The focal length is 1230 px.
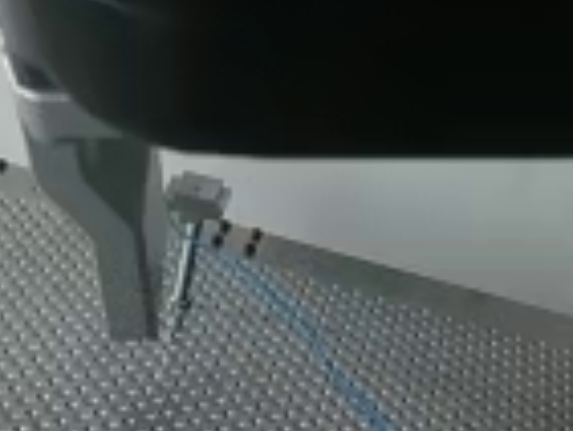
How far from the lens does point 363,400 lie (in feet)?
2.94

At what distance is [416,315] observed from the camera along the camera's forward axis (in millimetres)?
1028

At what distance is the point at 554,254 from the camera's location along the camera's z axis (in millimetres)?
1484

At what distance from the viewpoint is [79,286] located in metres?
0.96

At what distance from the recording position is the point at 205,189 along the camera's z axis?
0.89 metres

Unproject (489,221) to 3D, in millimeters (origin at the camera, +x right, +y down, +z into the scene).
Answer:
(245, 8, 1489)

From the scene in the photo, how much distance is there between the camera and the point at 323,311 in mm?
1001

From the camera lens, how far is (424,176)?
4.877 ft

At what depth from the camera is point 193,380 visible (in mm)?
875

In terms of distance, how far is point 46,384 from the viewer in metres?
0.83

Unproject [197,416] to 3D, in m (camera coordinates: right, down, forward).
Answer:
(-0.061, 0.137, 0.835)
